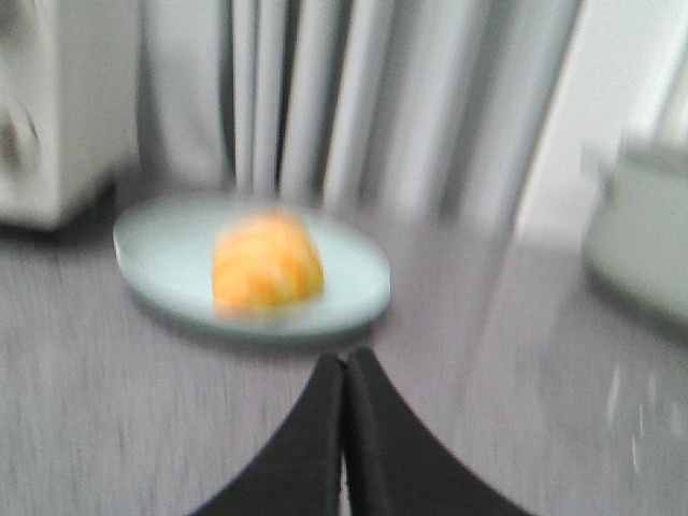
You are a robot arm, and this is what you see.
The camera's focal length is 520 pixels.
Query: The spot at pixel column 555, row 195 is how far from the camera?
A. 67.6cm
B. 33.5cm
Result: A
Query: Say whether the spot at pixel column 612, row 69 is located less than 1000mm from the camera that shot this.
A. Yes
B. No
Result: A
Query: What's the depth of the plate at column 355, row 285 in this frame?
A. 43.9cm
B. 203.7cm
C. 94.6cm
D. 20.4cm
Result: A
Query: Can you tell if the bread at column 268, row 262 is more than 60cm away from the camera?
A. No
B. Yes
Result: A
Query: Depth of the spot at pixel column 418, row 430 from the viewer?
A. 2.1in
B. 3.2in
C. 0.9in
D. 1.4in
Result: B
